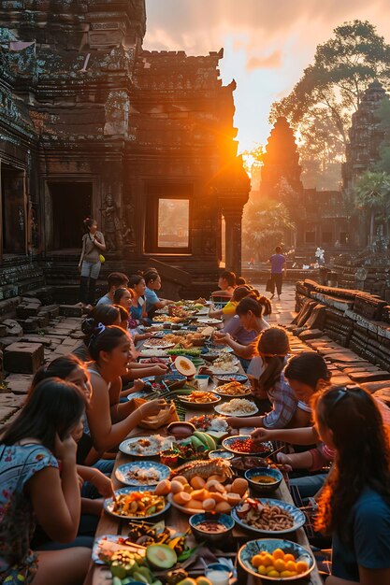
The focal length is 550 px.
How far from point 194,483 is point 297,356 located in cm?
113

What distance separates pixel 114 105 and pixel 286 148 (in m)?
33.8

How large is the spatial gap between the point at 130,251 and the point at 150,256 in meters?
0.56

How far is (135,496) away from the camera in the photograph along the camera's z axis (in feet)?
9.27

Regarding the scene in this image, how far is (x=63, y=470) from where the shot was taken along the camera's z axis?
256 centimetres

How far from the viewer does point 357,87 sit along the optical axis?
49.8m

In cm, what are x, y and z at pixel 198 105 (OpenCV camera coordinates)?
(11, -535, 1577)

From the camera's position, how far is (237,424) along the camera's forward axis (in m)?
3.91

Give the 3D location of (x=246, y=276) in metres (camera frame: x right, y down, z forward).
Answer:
(2.75, -0.88, 29.58)

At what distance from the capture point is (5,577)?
92.0 inches

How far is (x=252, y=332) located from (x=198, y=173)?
9313 millimetres

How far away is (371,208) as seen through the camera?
4256 centimetres

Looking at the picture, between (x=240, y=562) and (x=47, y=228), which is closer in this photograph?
(x=240, y=562)

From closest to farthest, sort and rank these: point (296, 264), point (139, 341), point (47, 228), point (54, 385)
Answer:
point (54, 385)
point (139, 341)
point (47, 228)
point (296, 264)

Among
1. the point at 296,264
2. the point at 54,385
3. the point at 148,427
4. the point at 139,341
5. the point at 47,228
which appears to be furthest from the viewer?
the point at 296,264

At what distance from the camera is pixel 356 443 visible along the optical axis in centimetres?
220

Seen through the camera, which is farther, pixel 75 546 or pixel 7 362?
pixel 7 362

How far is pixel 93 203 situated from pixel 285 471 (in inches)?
496

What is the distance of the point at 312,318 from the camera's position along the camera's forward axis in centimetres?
1148

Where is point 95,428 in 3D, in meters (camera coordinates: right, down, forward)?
(-0.64, 0.88, 3.58)

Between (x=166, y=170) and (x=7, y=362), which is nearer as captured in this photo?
(x=7, y=362)

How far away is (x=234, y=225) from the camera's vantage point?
16.2 metres

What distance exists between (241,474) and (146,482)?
549mm
